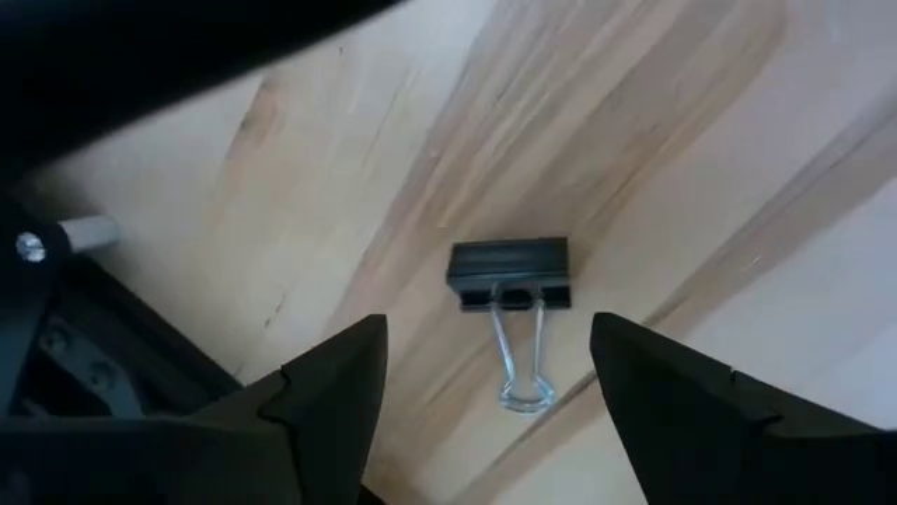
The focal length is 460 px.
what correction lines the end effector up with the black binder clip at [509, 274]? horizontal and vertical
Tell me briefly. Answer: Just 0.6 cm right and 0.8 cm up.
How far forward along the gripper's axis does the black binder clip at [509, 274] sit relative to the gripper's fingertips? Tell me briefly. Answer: Around 2.0 cm forward.
